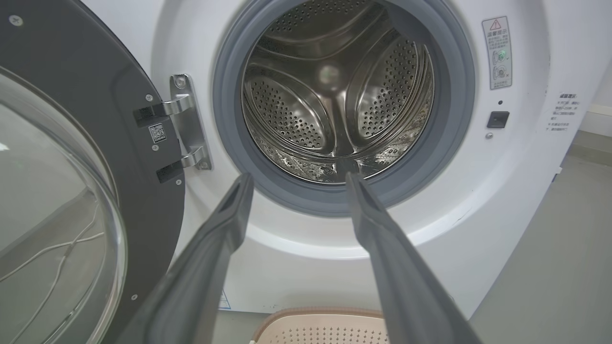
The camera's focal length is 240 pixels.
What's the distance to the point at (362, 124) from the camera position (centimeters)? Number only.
71.6

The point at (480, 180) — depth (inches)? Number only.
13.6

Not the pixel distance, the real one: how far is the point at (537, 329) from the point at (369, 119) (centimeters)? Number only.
64.3

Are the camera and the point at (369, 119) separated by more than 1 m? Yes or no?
no

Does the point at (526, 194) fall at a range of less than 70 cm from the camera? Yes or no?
yes

